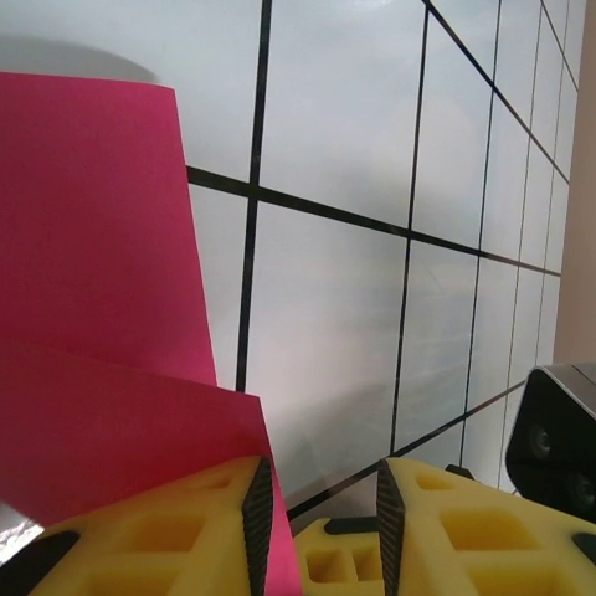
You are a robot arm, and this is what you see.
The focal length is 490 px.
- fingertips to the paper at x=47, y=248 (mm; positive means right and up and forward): (-49, 42, 11)
